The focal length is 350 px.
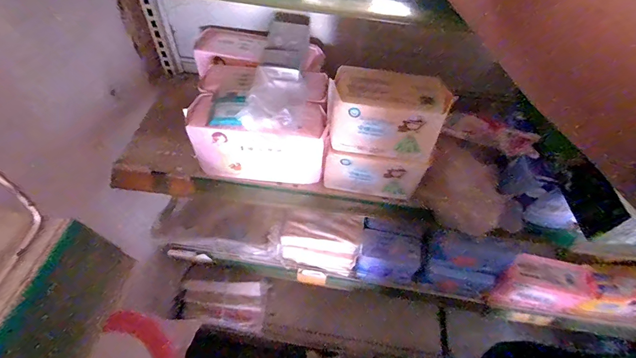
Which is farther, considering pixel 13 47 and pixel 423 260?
pixel 423 260

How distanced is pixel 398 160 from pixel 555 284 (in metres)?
0.64

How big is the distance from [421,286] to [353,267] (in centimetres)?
19.6

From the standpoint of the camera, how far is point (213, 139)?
1.950ft

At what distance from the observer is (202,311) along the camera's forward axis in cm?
118.4

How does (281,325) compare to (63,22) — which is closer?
(63,22)

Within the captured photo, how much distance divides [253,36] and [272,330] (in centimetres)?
96.0

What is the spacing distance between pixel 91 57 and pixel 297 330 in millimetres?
1018

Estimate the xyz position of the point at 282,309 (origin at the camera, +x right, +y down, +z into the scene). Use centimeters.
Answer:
(-12.7, 46.9, 124.8)

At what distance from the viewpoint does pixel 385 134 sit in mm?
544

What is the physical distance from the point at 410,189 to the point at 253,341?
0.88m

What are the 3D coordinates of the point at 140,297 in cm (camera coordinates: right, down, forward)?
(-55.0, 36.8, 107.7)

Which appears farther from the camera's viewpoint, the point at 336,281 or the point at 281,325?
the point at 281,325

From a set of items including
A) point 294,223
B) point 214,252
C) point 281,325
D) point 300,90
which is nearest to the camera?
point 300,90

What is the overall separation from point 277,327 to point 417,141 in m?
0.94

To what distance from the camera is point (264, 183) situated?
2.231ft

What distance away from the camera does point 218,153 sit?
0.62 metres

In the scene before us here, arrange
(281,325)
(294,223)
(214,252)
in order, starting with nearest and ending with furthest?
1. (294,223)
2. (214,252)
3. (281,325)

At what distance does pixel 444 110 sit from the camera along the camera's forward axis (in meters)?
0.51

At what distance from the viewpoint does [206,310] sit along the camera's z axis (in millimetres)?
1192

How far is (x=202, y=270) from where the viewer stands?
1213mm

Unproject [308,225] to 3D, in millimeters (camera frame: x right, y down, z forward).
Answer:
(-24, 120, 895)

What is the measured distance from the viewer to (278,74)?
0.61m
